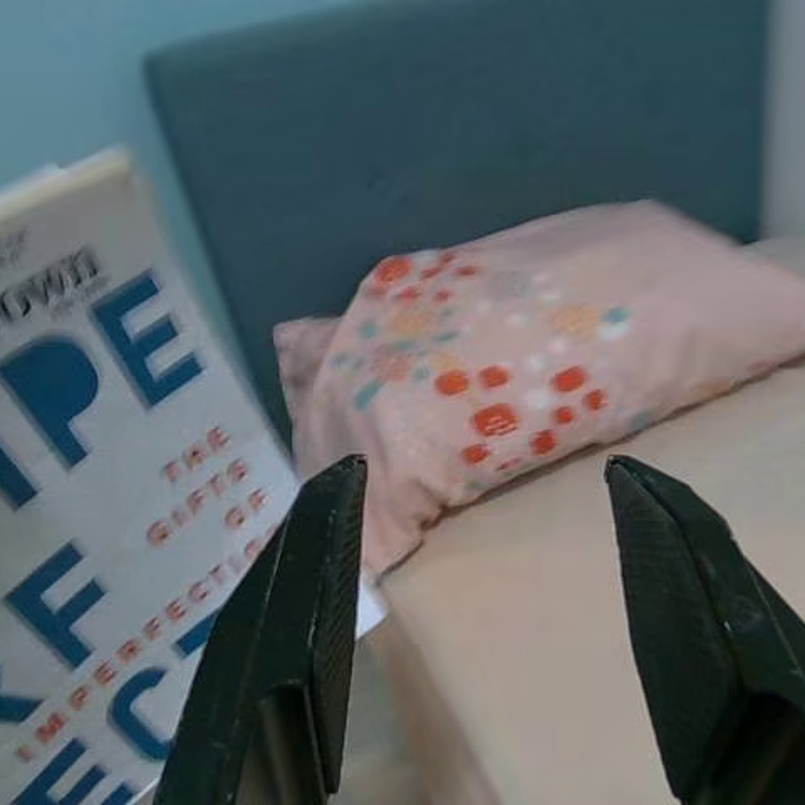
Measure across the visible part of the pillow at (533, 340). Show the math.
True size ≈ 58.7 cm
Endpoints: (299, 457), (732, 242)
Size in the image = √((732 − 299)² + (457 − 242)²) = 483 px
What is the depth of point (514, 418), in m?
0.702
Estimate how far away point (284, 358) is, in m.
0.892
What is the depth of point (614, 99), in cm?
94.3
